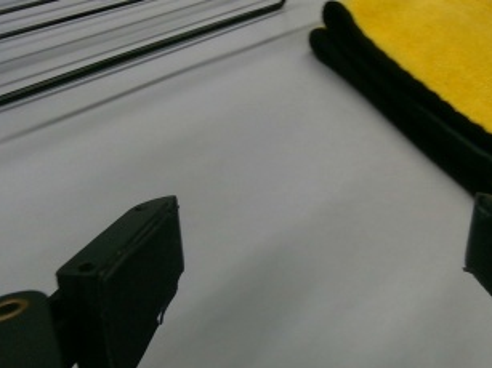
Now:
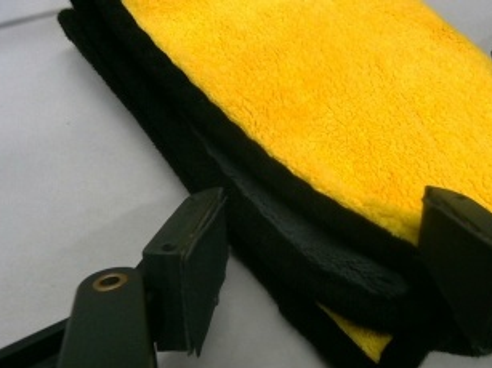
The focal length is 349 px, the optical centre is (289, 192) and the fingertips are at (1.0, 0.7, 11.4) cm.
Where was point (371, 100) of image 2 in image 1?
out of view
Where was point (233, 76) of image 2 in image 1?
[422, 64]
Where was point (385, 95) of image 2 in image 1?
out of view
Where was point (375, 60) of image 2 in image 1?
out of view
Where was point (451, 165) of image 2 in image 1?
out of view
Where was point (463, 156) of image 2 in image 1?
out of view
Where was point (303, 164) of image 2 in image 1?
[478, 115]
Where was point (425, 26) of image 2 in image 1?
out of view
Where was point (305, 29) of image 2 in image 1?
[457, 35]
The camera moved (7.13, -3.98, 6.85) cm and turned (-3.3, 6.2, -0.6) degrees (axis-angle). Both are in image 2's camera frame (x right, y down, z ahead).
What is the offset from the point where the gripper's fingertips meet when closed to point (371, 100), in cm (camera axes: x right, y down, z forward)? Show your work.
Same point in image 1: out of view, so can't triangulate
Estimated depth ≈ 13.6 cm
Right of the camera = (x - centre x) × depth / focal length = (371 - 289) × 13.6 / 349 = 3.2 cm
Down from the camera = (y - centre y) × depth / focal length = (100 - 192) × 13.6 / 349 = -3.6 cm
From the fingertips = (right, down, depth) - fingertips = (3.2, -3.6, 13.6) - (1.0, 0.7, 11.4) = (2.2, -4.3, 2.2) cm
Between the fingers? no
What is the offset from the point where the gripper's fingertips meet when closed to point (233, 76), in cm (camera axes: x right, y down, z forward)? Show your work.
Same point in image 1: (422, 64)
Lens distortion: small
With the camera's turn undone = (422, 64) rotated by (3.3, -6.2, 0.6) degrees = (384, 47)
Parallax in x = 384 - 233 = 151 px
Pixels from centre = 384 - 289 = 95 px
Depth = (focal length × move right - pixels from centre × move ahead) / parallax = (349 × 7.13 - 95 × 6.85) / 151 = (2488.37 - 650.75) / 151 = 1837.62 / 151 = 12.2 cm
Right of the camera = (x - centre x) × depth / focal length = (233 - 289) × 12.2 / 349 = -2.0 cm
Down from the camera = (y - centre y) × depth / focal length = (76 - 192) × 12.2 / 349 = -4.1 cm
From the fingertips = (right, down, depth) - fingertips = (-2.0, -4.1, 12.2) - (1.0, 0.7, 11.4) = (-3.0, -4.8, 0.8) cm
Between the fingers? no
